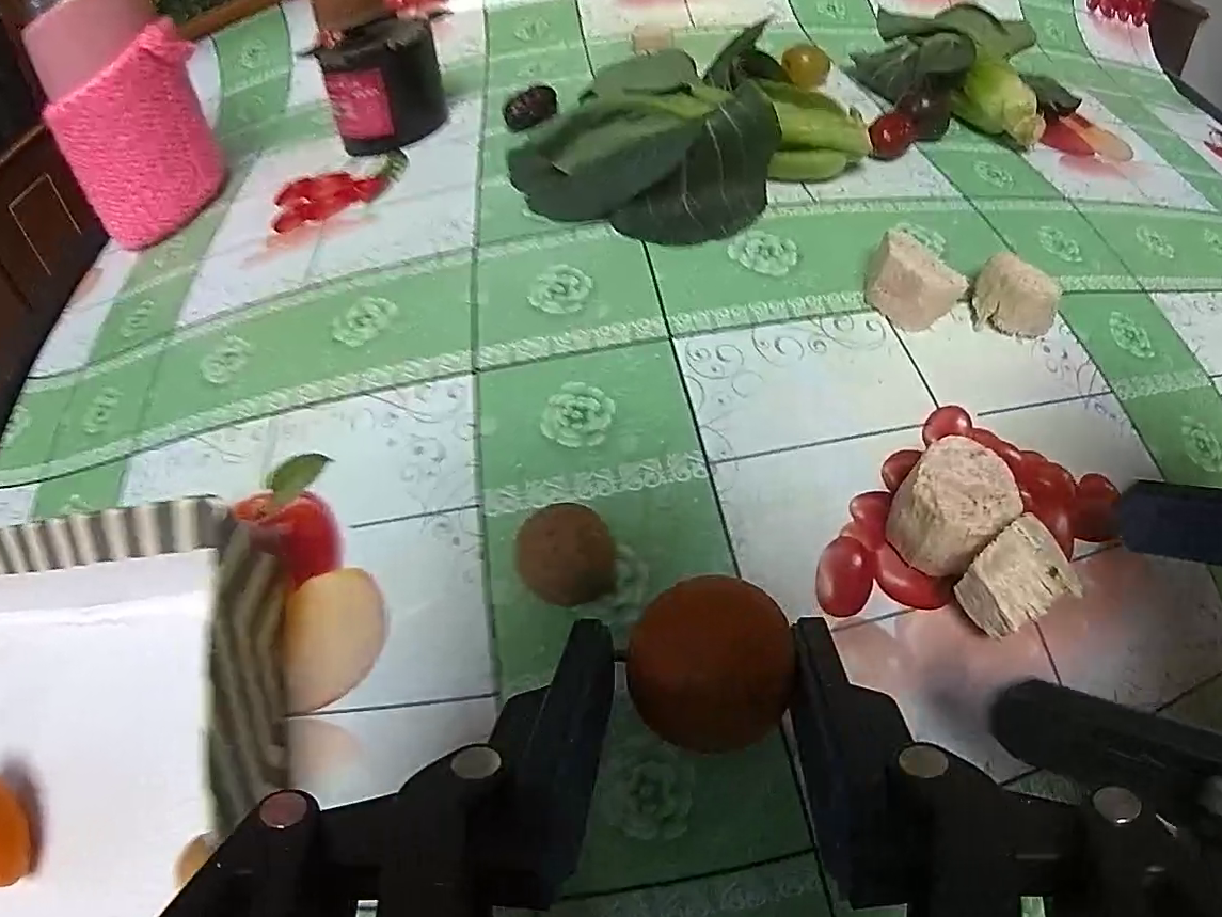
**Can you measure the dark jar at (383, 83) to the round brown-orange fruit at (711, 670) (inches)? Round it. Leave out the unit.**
11

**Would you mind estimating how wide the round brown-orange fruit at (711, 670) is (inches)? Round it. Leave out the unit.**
1

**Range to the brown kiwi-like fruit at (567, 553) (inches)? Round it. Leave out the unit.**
5

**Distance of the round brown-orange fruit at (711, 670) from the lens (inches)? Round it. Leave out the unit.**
4

